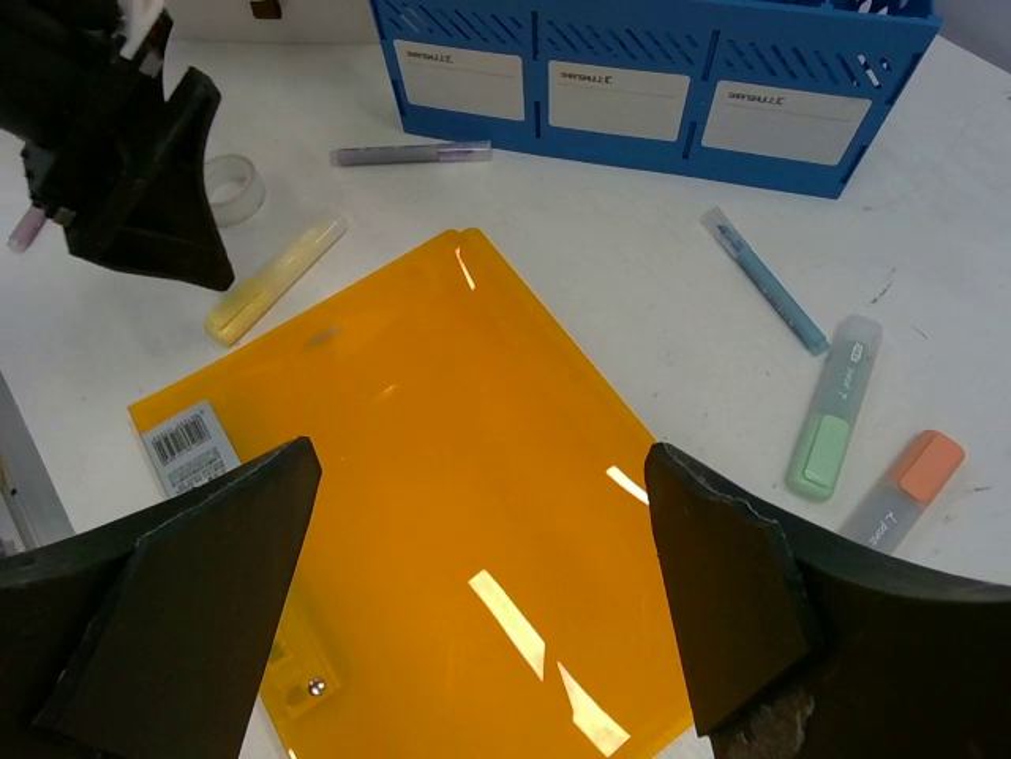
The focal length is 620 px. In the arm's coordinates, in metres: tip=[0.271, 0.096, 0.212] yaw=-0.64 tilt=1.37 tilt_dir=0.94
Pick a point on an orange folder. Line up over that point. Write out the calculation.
Orange folder: at (476, 612)
Going straight down, the gripper lands at: (510, 593)
Error right in the picture ≈ -0.018 m
Error up in the picture ≈ -0.010 m
Picture right, in the arm's axes = (cos(yaw), sin(yaw)) = (cos(-0.64), sin(-0.64)) = (0.802, -0.597)
Picture up, in the arm's axes = (-sin(yaw), cos(yaw)) = (0.597, 0.802)
Move = error right × picture right + error up × picture up = -0.018 × (0.802, -0.597) + (-0.010) × (0.597, 0.802) = (-0.020, 0.003) m
Goal = tip + move = (0.271, 0.096) + (-0.020, 0.003) = (0.251, 0.099) m
Length of the move = √((-0.020)² + 0.003²) = 0.02022 m
Already lined up (within 0.02 m)? 0.02022 ≥ 0.02, so no
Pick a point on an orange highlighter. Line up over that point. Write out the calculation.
Orange highlighter: at (910, 486)
Going straight down, the gripper lands at: (510, 593)
Error right in the picture ≈ 0.209 m
Error up in the picture ≈ 0.051 m
Picture right, in the arm's axes = (cos(yaw), sin(yaw)) = (cos(-0.64), sin(-0.64)) = (0.802, -0.597)
Picture up, in the arm's axes = (-sin(yaw), cos(yaw)) = (0.597, 0.802)
Move = error right × picture right + error up × picture up = 0.209 × (0.802, -0.597) + 0.051 × (0.597, 0.802) = (0.198, -0.084) m
Goal = tip + move = (0.271, 0.096) + (0.198, -0.084) = (0.469, 0.012) m
Length of the move = √(0.198² + (-0.084)²) = 0.215 m
Already lined up (within 0.02 m)? 0.215 ≥ 0.02, so no
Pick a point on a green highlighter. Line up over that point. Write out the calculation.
Green highlighter: at (819, 454)
Going straight down, the gripper lands at: (510, 593)
Error right in the picture ≈ 0.166 m
Error up in the picture ≈ 0.069 m
Picture right, in the arm's axes = (cos(yaw), sin(yaw)) = (cos(-0.64), sin(-0.64)) = (0.802, -0.597)
Picture up, in the arm's axes = (-sin(yaw), cos(yaw)) = (0.597, 0.802)
Move = error right × picture right + error up × picture up = 0.166 × (0.802, -0.597) + 0.069 × (0.597, 0.802) = (0.174, -0.044) m
Goal = tip + move = (0.271, 0.096) + (0.174, -0.044) = (0.445, 0.052) m
Length of the move = √(0.174² + (-0.044)²) = 0.179 m
Already lined up (within 0.02 m)? 0.179 ≥ 0.02, so no
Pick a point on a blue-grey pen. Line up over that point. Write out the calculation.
Blue-grey pen: at (714, 220)
Going straight down, the gripper lands at: (510, 593)
Error right in the picture ≈ 0.137 m
Error up in the picture ≈ 0.242 m
Picture right, in the arm's axes = (cos(yaw), sin(yaw)) = (cos(-0.64), sin(-0.64)) = (0.802, -0.597)
Picture up, in the arm's axes = (-sin(yaw), cos(yaw)) = (0.597, 0.802)
Move = error right × picture right + error up × picture up = 0.137 × (0.802, -0.597) + 0.242 × (0.597, 0.802) = (0.254, 0.112) m
Goal = tip + move = (0.271, 0.096) + (0.254, 0.112) = (0.525, 0.208) m
Length of the move = √(0.254² + 0.112²) = 0.278 m
Already lined up (within 0.02 m)? 0.278 ≥ 0.02, so no
